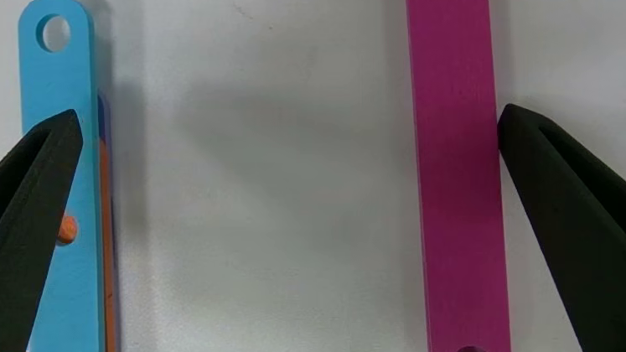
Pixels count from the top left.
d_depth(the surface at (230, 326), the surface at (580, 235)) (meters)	0.04
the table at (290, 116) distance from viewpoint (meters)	0.14
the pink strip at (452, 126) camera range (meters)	0.13
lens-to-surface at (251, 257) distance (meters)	0.14
